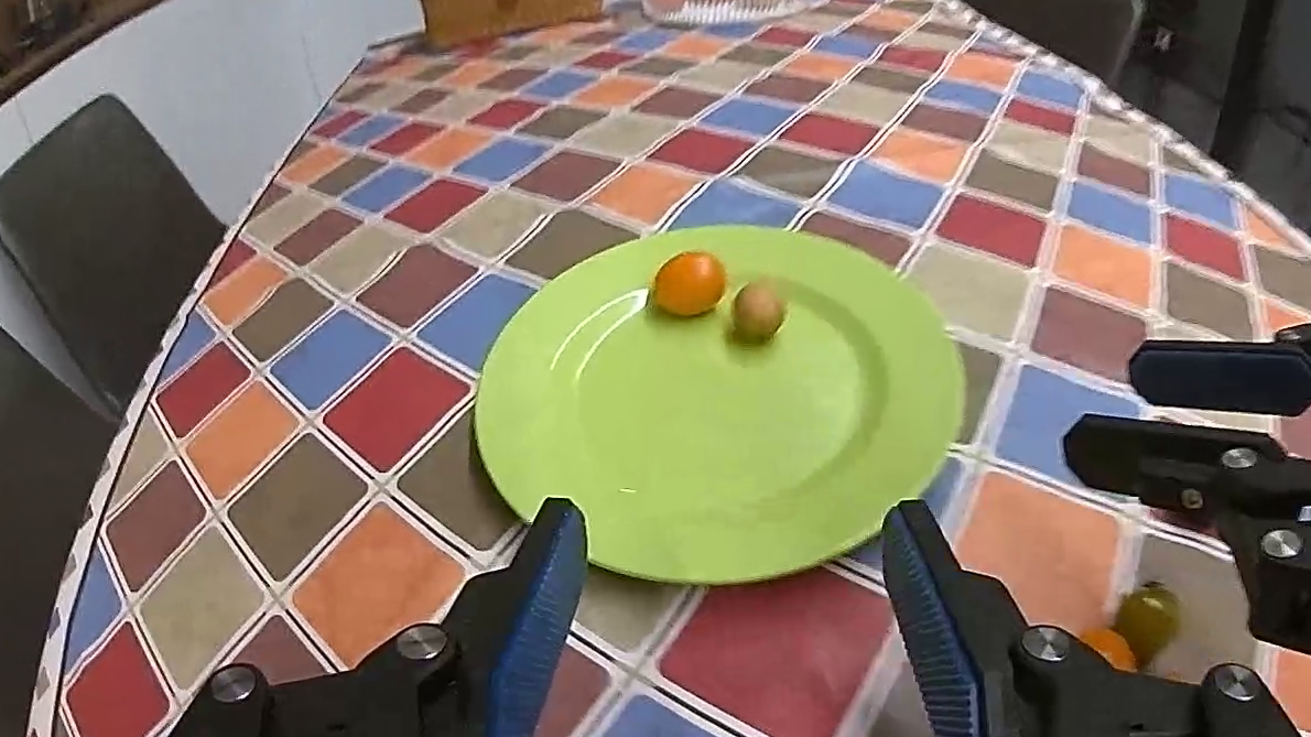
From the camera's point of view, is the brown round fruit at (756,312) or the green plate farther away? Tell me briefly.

My answer is the brown round fruit.

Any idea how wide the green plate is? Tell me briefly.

Something like 214 millimeters.

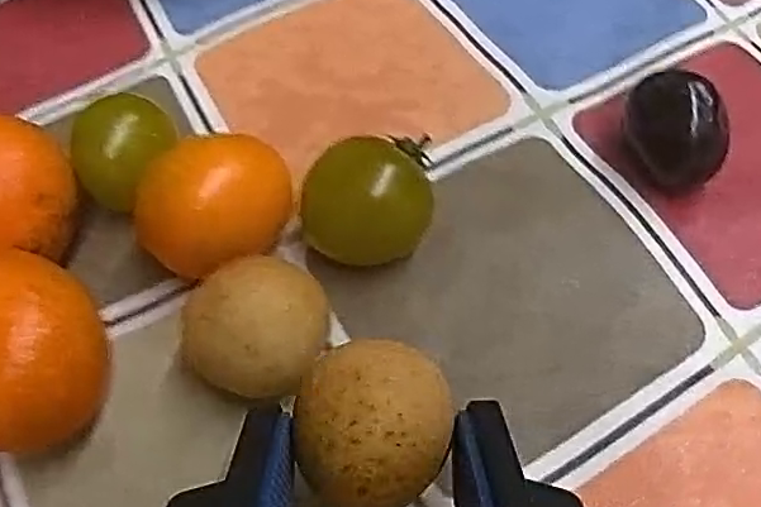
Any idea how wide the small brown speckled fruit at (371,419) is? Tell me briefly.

Something like 25 millimeters.

